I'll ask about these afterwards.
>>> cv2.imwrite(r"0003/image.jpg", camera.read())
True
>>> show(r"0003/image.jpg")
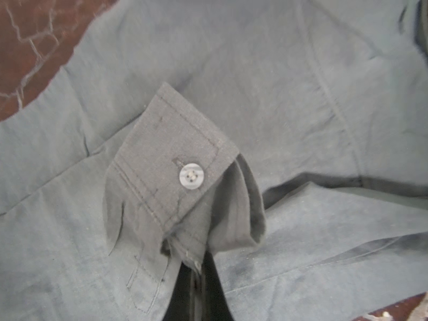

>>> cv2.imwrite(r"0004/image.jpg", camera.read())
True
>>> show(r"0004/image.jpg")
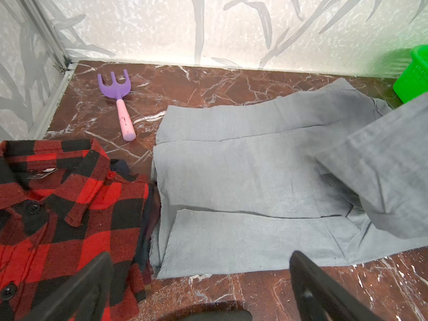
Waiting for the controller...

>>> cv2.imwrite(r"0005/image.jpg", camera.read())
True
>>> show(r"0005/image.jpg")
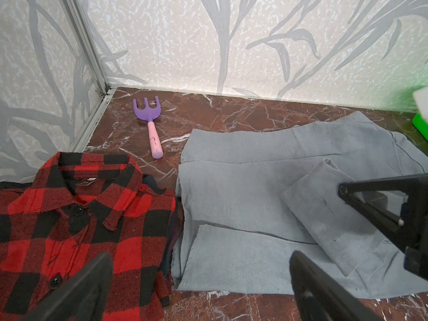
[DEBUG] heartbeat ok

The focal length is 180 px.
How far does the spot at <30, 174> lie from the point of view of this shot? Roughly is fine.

36 cm

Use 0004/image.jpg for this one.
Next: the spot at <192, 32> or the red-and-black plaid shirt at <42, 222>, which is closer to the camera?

the red-and-black plaid shirt at <42, 222>

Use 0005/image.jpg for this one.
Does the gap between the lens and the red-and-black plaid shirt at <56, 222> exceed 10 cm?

yep

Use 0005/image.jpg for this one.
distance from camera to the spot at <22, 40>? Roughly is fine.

33 cm

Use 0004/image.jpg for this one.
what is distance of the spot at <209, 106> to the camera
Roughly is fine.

46 cm

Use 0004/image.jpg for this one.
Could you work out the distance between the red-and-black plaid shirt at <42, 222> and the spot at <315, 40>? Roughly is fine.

72 cm

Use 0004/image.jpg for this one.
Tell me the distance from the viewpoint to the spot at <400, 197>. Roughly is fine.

26 cm

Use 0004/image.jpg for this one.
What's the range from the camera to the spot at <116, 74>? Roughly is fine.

47 cm

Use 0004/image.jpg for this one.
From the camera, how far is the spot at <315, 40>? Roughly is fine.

54 cm

